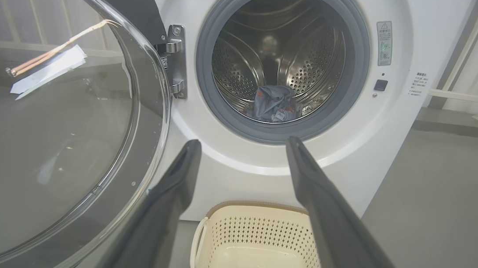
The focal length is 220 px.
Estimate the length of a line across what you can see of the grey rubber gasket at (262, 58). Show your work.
True size ~ 31.8 cm
Edge pixels: (196, 69), (368, 41)
Size in pixels = sqrt((368 - 196)**2 + (69 - 41)**2) = 174 px
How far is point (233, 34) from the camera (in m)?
0.673
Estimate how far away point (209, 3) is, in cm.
35.8
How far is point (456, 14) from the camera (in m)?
0.345
